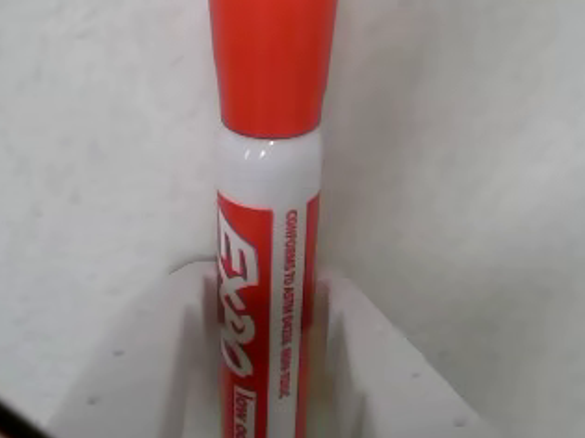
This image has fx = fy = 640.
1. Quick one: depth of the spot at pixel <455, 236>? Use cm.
12.4 centimetres
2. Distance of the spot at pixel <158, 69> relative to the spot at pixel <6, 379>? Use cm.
7.7 centimetres
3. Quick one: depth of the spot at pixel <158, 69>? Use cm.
10.4 centimetres
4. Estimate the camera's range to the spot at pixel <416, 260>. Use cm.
12.6 centimetres
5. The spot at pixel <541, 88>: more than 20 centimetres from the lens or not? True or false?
False
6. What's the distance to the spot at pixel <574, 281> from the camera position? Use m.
0.131 metres
